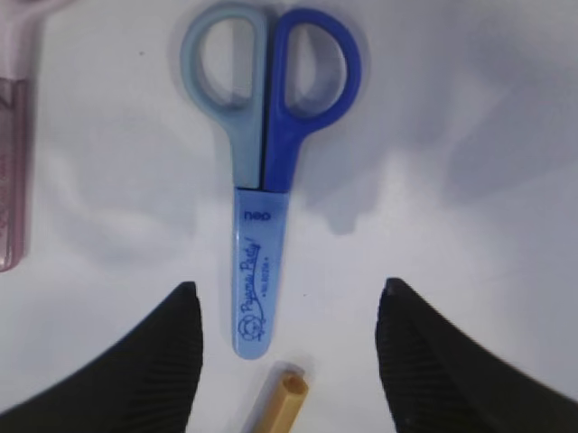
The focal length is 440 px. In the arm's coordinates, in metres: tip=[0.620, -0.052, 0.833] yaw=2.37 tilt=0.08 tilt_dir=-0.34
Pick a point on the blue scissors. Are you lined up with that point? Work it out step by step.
Blue scissors: at (265, 152)
Going straight down, the gripper lands at: (292, 226)
Error right in the image ≈ -0.010 m
Error up in the image ≈ 0.027 m
Image right, in the arm's axes = (cos(yaw), sin(yaw)) = (cos(2.37), sin(2.37)) = (-0.717, 0.697)
Image up, in the arm's axes = (-sin(yaw), cos(yaw)) = (-0.697, -0.717)
Move = error right × image right + error up × image up = -0.010 × (-0.717, 0.697) + 0.027 × (-0.697, -0.717) = (-0.012, -0.026) m
Goal = tip + move = (0.620, -0.052) + (-0.012, -0.026) = (0.608, -0.078) m
Distance to move = √((-0.012)² + (-0.026)²) = 0.029 m
Lined up (within 0.02 m)? 0.029 ≥ 0.02, so no
